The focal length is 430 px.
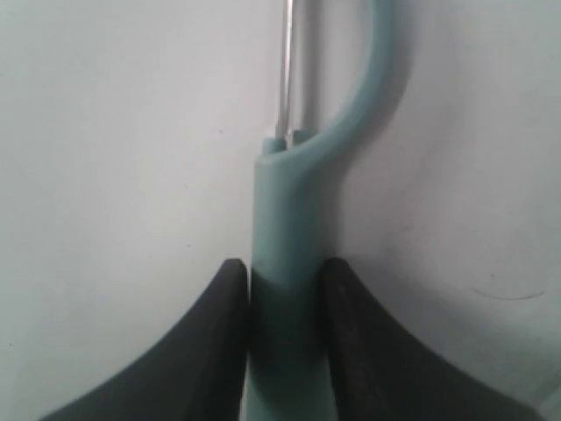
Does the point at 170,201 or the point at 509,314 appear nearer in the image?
the point at 509,314

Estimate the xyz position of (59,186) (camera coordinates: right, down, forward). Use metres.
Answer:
(-0.072, -0.002, 0.142)

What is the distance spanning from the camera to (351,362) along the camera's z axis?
7.5 cm

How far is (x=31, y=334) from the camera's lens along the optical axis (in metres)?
0.15

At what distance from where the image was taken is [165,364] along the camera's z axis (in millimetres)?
73

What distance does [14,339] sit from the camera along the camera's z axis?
155 mm

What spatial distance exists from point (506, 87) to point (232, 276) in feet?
0.27

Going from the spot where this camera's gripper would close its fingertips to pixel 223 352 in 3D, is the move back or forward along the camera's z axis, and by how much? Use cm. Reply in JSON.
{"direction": "back", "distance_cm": 3.5}

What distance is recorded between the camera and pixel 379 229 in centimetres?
11.6

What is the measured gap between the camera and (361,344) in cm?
7.7

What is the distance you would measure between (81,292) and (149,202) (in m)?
0.04

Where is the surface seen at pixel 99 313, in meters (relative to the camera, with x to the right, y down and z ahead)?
(-0.060, 0.041, 0.145)

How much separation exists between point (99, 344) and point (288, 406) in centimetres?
7.6

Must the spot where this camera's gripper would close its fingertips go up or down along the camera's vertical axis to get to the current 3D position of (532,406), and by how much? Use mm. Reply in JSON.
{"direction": "down", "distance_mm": 23}

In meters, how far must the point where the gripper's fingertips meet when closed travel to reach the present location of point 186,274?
0.04

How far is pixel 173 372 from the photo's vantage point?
7.0 centimetres

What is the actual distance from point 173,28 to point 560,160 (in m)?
0.11

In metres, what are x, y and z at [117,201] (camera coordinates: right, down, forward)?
(-0.051, 0.003, 0.137)

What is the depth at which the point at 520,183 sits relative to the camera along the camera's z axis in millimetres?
108

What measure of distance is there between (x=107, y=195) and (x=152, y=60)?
44 mm

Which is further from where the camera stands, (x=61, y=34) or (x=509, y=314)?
(x=61, y=34)

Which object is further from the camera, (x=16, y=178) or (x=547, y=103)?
(x=16, y=178)

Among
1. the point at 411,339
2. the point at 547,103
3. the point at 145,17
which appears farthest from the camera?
the point at 145,17

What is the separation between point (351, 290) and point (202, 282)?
55 millimetres

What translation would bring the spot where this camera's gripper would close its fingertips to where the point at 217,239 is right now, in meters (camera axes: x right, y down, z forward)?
(-0.020, -0.019, 0.011)

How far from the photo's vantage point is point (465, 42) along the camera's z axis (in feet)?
0.35

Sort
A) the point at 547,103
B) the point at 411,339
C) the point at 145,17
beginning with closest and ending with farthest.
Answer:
the point at 411,339
the point at 547,103
the point at 145,17
